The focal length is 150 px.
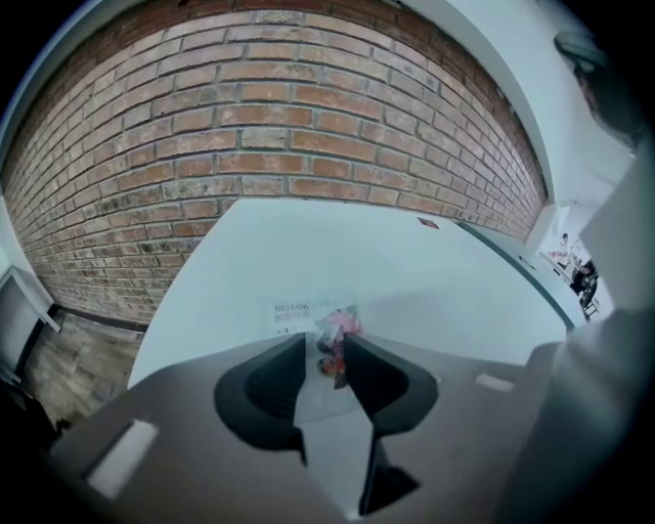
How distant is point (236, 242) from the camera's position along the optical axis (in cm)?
20.5

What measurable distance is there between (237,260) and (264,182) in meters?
0.285

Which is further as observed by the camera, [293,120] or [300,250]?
[293,120]

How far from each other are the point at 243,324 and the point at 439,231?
513mm

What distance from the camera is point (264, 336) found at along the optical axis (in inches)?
4.51

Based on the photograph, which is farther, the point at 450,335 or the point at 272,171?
the point at 272,171

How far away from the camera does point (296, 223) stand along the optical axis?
0.280m

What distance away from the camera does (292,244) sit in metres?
0.221

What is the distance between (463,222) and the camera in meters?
0.603

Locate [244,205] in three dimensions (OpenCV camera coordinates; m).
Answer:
(-0.196, -0.137, 0.335)

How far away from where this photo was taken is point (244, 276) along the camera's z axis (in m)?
0.155

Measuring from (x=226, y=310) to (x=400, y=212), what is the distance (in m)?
0.539

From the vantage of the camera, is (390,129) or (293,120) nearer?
(293,120)

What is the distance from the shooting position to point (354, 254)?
22.2 centimetres

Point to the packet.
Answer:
[319,314]

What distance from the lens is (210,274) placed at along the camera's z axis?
14.8cm

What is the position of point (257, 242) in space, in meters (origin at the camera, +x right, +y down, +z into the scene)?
(-0.099, -0.029, 0.212)

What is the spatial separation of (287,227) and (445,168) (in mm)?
610
